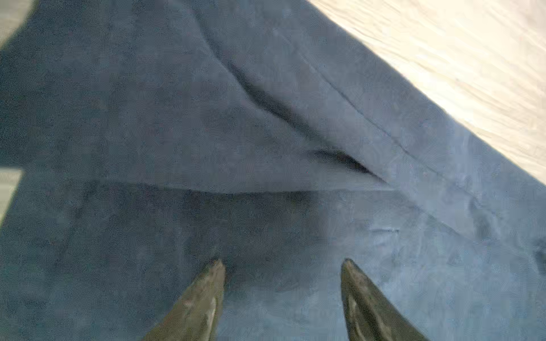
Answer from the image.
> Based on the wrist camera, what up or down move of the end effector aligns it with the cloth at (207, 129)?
You need 6.1 cm up.
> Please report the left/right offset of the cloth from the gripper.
3.2 cm to the left, approximately.
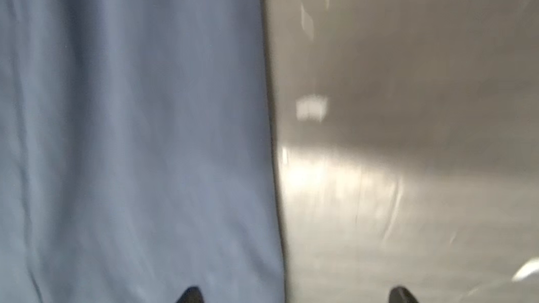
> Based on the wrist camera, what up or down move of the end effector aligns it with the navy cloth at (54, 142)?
You need 1.0 cm up.
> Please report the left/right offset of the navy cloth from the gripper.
10.4 cm to the left, approximately.
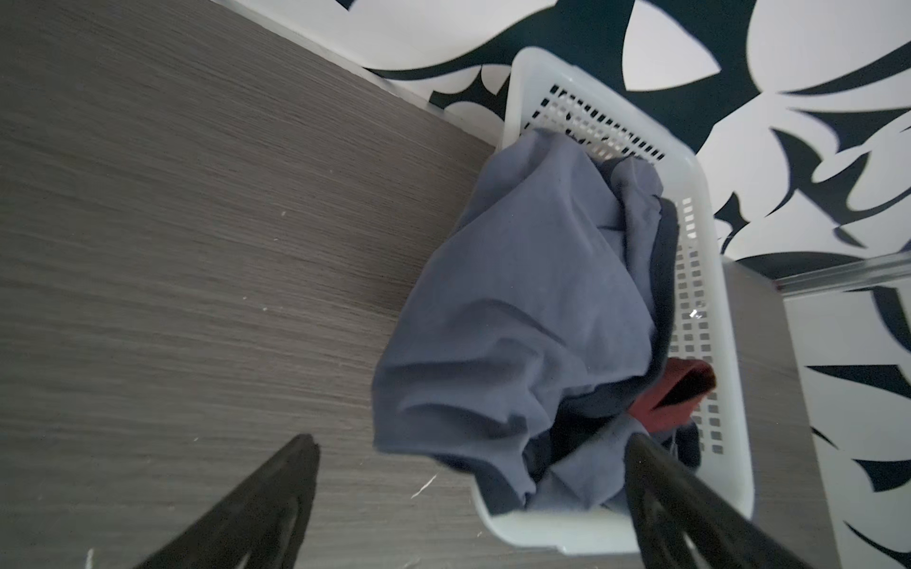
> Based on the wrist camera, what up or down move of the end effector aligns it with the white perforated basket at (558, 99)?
You need 9.0 cm up.
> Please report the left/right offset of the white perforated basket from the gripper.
9.9 cm to the right, approximately.
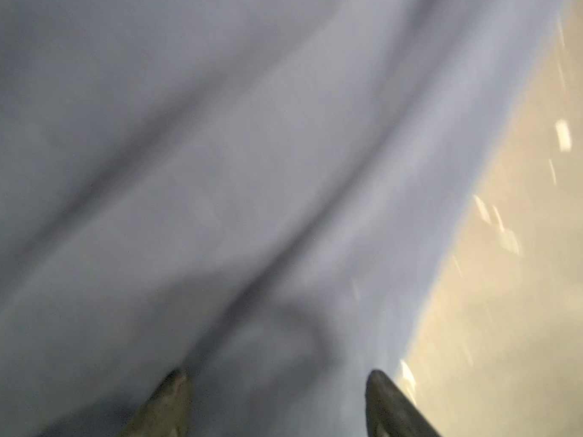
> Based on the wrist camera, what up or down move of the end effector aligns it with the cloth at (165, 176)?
You need 6.1 cm up.
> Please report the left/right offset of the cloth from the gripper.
3.3 cm to the left, approximately.
